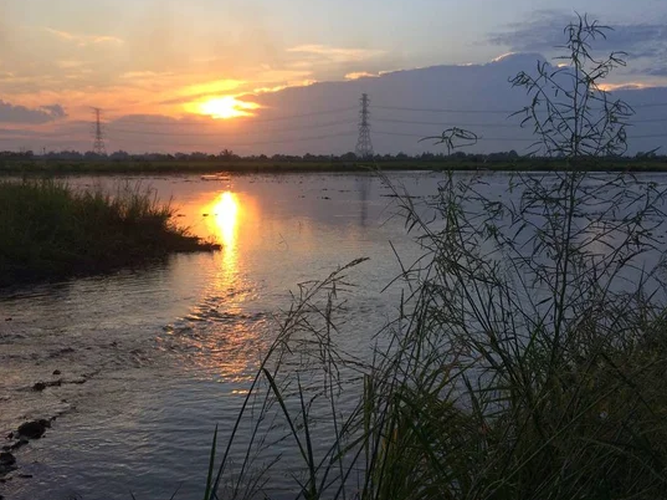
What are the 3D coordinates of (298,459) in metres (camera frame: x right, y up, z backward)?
(-0.30, -1.77, -5.95)

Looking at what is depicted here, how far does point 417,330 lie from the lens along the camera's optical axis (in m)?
3.82

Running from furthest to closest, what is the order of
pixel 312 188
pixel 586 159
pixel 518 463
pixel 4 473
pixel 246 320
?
pixel 312 188, pixel 246 320, pixel 4 473, pixel 586 159, pixel 518 463

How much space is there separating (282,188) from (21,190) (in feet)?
120

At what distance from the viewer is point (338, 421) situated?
670 centimetres

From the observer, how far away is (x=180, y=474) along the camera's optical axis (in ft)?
18.6

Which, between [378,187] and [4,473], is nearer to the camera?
[4,473]

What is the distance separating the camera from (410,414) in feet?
11.2

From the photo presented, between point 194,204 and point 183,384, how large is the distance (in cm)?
2951

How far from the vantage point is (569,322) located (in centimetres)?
475

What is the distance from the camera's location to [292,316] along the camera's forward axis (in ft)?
11.3

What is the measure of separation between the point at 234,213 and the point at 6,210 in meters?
15.6

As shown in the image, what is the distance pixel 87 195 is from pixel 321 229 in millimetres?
8438

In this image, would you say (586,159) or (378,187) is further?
(378,187)

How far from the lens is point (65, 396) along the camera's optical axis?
23.7ft

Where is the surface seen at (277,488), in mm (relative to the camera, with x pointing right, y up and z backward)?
(-430, -1825, -5398)

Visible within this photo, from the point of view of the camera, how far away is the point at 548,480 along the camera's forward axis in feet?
11.1

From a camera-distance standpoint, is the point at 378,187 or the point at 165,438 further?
the point at 378,187

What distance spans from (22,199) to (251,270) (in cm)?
615

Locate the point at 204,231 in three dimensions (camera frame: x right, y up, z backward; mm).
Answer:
(-4348, 606, -23497)

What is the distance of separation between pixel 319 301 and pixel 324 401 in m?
4.65

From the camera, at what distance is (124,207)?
1907 cm

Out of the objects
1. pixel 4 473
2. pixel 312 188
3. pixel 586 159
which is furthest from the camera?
pixel 312 188
